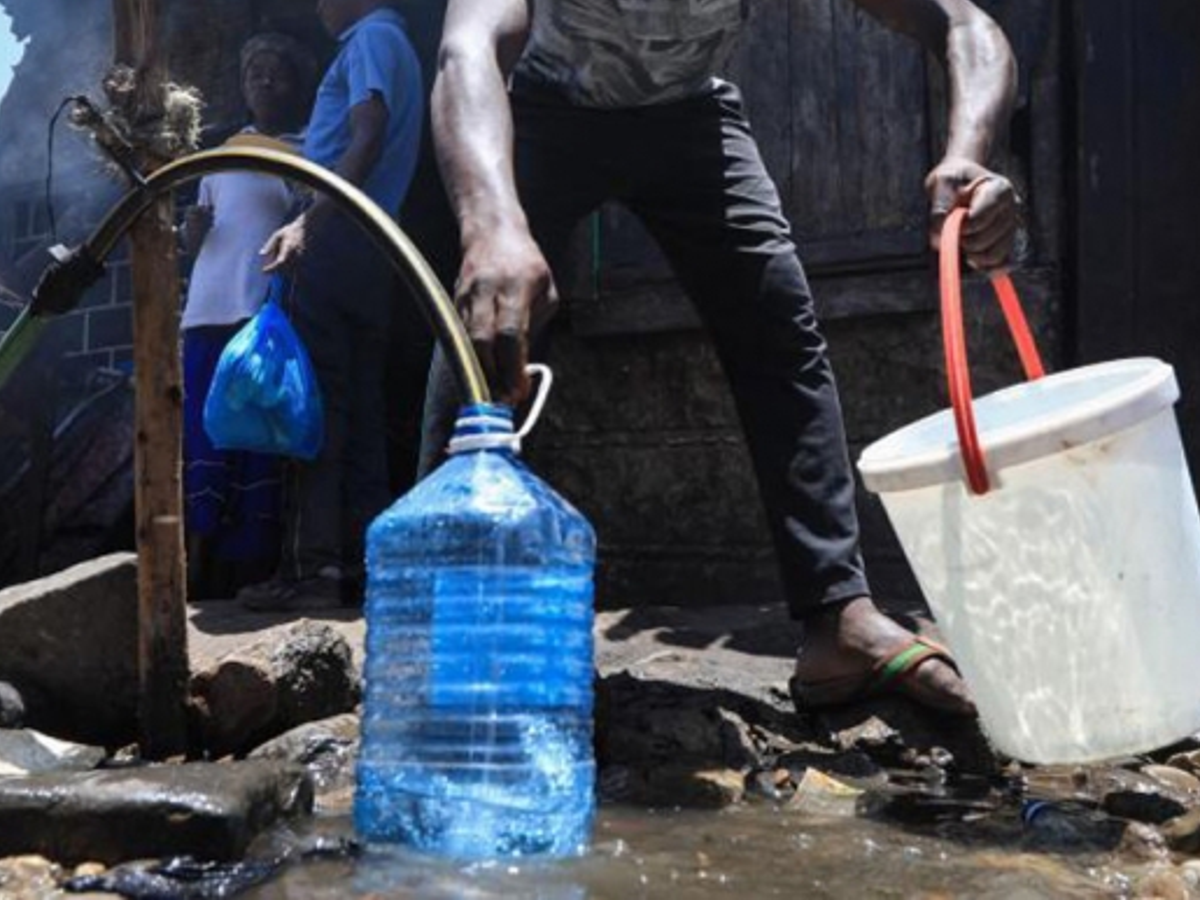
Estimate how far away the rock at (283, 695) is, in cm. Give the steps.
Edge pixels: (190, 719), (354, 652)
True span ≈ 38.2 cm
Span in pixels = √((354 − 190)² + (719 − 652)²) = 177 px
Focal length ≈ 1450 px
Depth = focal length × true span / span in pixels = 1450 × 38.2 / 177 = 312.9 cm
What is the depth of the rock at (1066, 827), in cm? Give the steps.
Edge pixels: (1021, 819), (1122, 835)
True span ≈ 16.1 cm
Span in pixels = √((1122 − 1021)² + (835 − 819)²) = 102 px
Depth = focal length × true span / span in pixels = 1450 × 16.1 / 102 = 228.9 cm
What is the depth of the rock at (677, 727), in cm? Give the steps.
Edge pixels: (595, 739), (758, 740)
True span ≈ 32.8 cm
Span in pixels = √((758 − 595)² + (740 − 739)²) = 163 px
Depth = focal length × true span / span in pixels = 1450 × 32.8 / 163 = 291.8 cm
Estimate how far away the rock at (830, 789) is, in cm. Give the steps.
Edge pixels: (796, 784), (857, 811)
True span ≈ 12.0 cm
Span in pixels = √((857 − 796)² + (811 − 784)²) = 67 px
Depth = focal length × true span / span in pixels = 1450 × 12.0 / 67 = 259.7 cm
